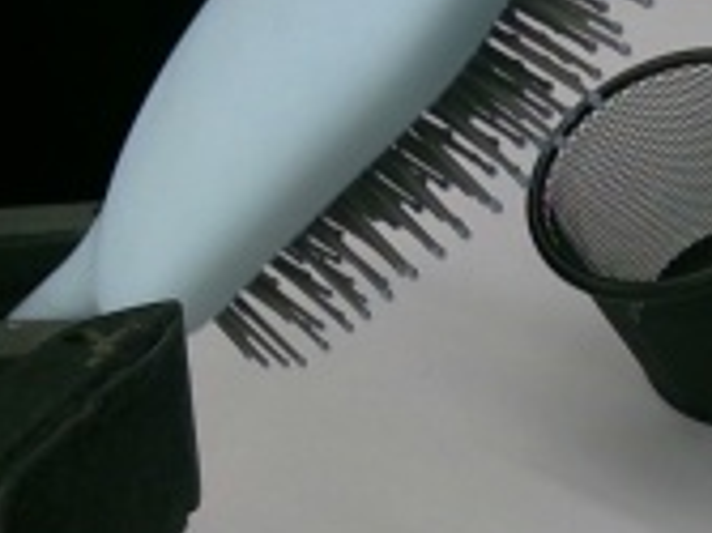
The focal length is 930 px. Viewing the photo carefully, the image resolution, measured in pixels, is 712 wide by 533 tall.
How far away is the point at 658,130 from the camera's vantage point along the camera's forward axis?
0.977ft

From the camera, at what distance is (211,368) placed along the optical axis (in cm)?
48.1

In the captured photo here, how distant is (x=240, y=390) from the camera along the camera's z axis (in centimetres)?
45.8

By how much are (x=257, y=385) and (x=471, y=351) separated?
0.115 metres

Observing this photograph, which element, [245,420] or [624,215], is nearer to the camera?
[624,215]

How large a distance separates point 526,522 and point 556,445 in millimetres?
31

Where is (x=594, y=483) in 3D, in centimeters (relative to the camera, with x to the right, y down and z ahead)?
(8.6, 7.9, 32.5)

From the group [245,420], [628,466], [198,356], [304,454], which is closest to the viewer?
[628,466]

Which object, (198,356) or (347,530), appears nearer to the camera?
(347,530)

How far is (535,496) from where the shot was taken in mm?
336

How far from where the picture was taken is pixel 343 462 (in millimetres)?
398

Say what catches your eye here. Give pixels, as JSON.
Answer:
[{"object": "hairbrush", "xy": [347, 27]}]

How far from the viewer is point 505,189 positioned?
0.433 meters

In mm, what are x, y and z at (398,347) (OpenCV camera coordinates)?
(20, 36, 417)

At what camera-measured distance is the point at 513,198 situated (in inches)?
16.75

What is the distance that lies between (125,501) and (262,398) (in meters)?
0.373

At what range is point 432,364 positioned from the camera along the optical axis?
1.309ft

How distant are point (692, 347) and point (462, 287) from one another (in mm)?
160
